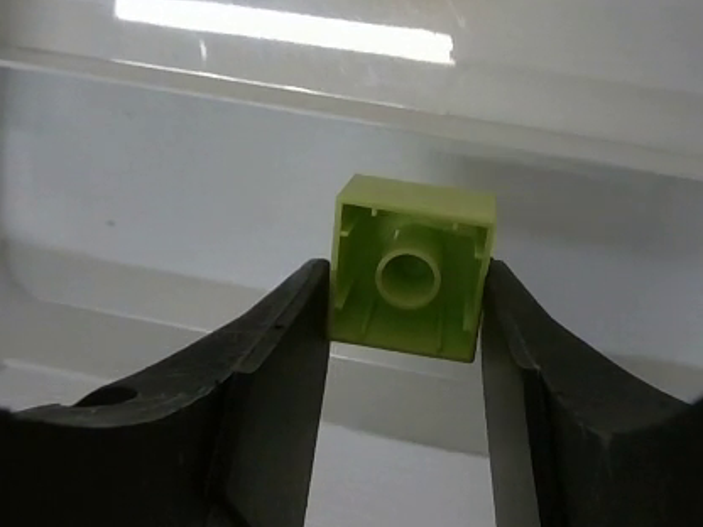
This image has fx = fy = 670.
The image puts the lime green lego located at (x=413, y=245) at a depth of 5.2 inches.
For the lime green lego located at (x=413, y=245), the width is 1.2 inches.
